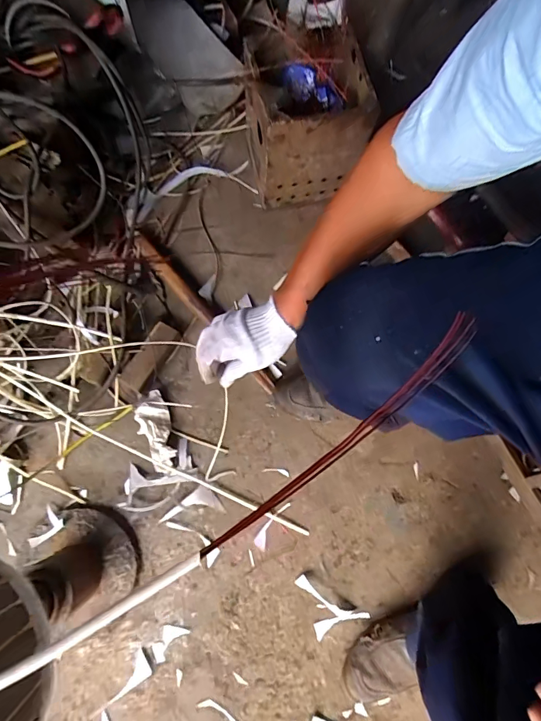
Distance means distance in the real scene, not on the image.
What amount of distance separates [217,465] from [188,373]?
173 mm

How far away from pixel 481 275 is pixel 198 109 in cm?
66.6

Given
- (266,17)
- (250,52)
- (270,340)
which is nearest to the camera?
(270,340)

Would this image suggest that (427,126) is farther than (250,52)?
No

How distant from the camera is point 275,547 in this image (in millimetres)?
745

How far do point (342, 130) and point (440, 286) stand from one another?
40.8cm

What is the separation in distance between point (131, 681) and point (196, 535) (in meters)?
0.236

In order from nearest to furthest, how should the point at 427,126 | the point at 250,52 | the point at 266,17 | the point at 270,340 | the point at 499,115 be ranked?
1. the point at 499,115
2. the point at 427,126
3. the point at 270,340
4. the point at 250,52
5. the point at 266,17

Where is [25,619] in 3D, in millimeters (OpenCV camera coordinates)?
(-196, 206, 344)

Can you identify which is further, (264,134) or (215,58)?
(215,58)

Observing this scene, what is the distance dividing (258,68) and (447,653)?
0.841m

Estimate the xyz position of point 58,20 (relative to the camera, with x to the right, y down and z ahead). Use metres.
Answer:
(-0.343, -0.548, 0.654)

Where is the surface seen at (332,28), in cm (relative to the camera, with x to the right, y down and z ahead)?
(9.6, -52.2, 65.1)

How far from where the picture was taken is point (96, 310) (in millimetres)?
809

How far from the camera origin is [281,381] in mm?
786

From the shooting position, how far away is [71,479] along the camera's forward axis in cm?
74.9

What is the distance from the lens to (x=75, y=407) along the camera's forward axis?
0.772m

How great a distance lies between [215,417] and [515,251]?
545 millimetres

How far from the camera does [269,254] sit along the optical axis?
0.851 meters

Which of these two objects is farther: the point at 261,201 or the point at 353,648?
the point at 261,201

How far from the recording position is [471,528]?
771mm

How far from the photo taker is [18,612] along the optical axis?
1.124 feet

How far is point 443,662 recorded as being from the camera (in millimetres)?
530
